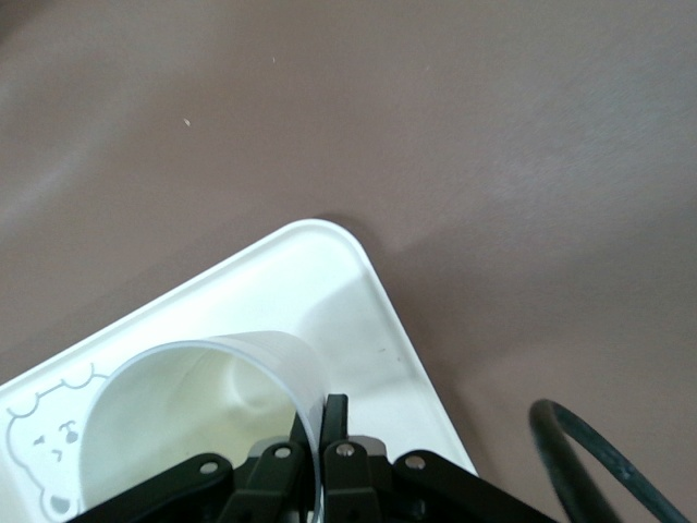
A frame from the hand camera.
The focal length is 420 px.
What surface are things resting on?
They are on a smooth, brownish surface.
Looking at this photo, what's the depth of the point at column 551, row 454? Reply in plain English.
105 mm, roughly.
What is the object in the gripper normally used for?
holding drinks
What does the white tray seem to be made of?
plastic
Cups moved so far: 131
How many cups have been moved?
131 cups
